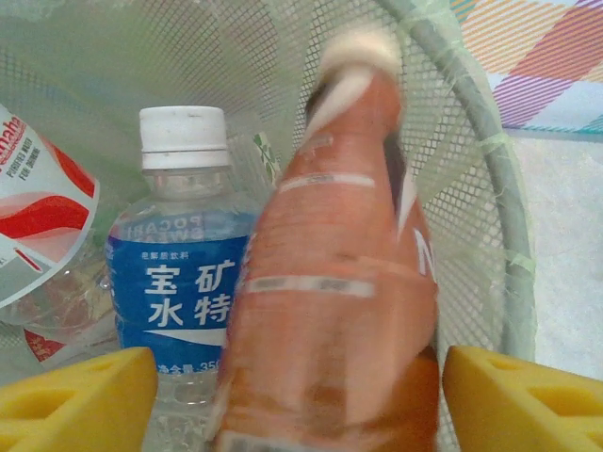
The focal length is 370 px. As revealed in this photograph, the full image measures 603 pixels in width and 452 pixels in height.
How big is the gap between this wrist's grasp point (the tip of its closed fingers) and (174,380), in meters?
0.054

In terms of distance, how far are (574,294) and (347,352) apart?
0.476 m

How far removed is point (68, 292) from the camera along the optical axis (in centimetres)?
14.7

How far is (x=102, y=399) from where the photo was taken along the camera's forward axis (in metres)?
0.069

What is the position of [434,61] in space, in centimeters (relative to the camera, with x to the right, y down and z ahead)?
(5.1, -6.1, 13.5)

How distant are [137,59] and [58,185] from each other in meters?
0.096

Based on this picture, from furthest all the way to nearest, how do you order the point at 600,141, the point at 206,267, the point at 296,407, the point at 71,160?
the point at 600,141, the point at 71,160, the point at 206,267, the point at 296,407

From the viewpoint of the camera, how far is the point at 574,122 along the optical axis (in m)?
0.496

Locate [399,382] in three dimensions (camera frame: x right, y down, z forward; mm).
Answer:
(21, 31, 73)

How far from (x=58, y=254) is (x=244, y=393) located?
101 mm

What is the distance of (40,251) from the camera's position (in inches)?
5.18

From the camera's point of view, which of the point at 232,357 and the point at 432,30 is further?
the point at 432,30

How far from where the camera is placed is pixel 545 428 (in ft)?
0.187

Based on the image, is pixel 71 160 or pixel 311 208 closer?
pixel 311 208

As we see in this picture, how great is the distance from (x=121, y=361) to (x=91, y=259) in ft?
0.263

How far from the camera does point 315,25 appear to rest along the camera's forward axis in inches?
6.28

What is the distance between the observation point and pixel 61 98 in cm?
19.8

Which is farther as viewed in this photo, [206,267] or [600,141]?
[600,141]

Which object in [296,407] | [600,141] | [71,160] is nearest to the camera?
[296,407]

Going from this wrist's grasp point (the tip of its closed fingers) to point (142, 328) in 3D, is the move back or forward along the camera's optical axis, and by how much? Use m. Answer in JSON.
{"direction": "forward", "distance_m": 0.026}

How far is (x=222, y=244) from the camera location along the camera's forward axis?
12.0 cm

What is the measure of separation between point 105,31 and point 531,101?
0.473 metres

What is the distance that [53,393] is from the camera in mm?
70

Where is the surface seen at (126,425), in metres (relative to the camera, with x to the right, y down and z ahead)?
(-0.037, 0.043, 0.079)

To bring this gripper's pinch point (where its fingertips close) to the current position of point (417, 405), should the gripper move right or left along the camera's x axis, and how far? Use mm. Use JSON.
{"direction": "right", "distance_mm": 24}

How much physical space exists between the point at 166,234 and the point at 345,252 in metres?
0.063

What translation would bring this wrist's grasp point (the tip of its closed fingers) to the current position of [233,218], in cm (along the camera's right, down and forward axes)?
(-2.2, -3.8, 3.4)
